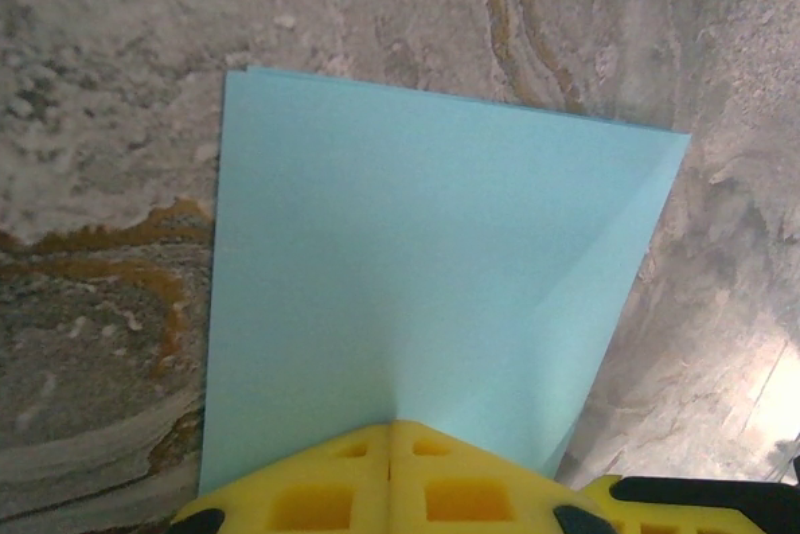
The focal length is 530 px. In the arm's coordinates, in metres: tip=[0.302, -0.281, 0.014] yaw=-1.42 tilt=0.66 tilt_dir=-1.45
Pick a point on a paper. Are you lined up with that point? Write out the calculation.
Paper: pixel (428, 253)
Going straight down, the gripper lands at: (381, 450)
Error right in the picture ≈ 0.009 m
Error up in the picture ≈ 0.037 m
Picture right, in the arm's axes = (cos(yaw), sin(yaw)) = (cos(-1.42), sin(-1.42)) = (0.150, -0.989)
Picture up, in the arm's axes = (-sin(yaw), cos(yaw)) = (0.989, 0.150)
Move = error right × picture right + error up × picture up = 0.009 × (0.150, -0.989) + 0.037 × (0.989, 0.150) = (0.038, -0.003) m
New position = tip + move = (0.302, -0.281) + (0.038, -0.003) = (0.340, -0.284) m
Length of the move = √(0.038² + (-0.003)²) = 0.038 m
Lined up (within 0.02 m)? 0.038 ≥ 0.02, so no
